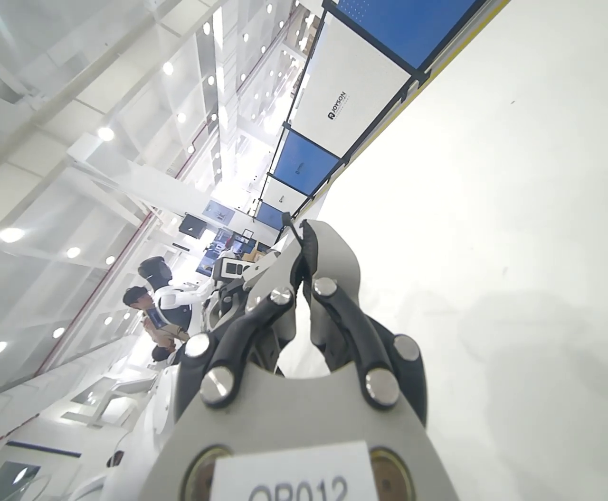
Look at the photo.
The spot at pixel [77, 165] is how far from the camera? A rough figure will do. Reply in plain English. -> Approximately 422 cm.
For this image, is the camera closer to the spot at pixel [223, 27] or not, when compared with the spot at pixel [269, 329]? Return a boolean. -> False
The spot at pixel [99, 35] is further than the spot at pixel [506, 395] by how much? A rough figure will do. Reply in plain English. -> About 407 cm.
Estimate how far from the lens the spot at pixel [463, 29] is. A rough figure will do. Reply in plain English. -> Maybe 165 cm.
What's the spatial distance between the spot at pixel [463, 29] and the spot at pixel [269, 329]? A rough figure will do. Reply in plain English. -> About 261 cm apart.
